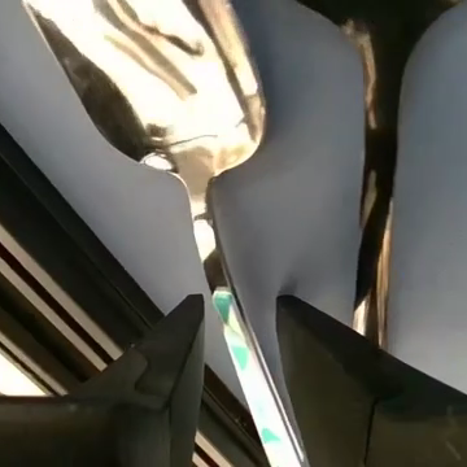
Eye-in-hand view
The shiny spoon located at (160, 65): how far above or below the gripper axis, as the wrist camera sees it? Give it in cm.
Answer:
up 5.9 cm
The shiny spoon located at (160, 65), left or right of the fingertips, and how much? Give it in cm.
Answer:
left 1.7 cm
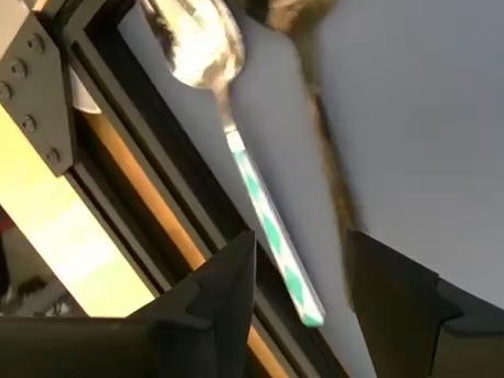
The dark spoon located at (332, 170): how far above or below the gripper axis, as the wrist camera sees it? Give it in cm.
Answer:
up 0.9 cm
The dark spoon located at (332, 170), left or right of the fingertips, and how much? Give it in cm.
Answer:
right 1.7 cm
